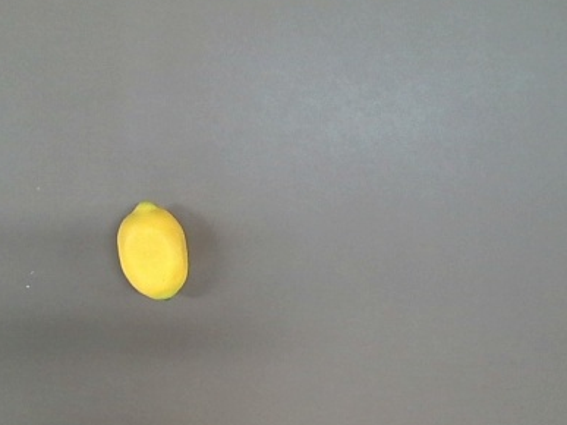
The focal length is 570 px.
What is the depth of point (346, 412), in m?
0.595
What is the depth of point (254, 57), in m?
0.519
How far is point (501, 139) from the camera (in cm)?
53.7
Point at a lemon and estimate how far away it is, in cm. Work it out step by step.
Pixel: (151, 235)
Edges: (145, 201), (159, 299)
Size in the image = √((159 − 145)² + (299 − 201)²) = 99 px
Actual size ≈ 9.1 cm
Distance = focal length × actual size / size in the image = 570 × 9.1 / 99 = 52.4 cm
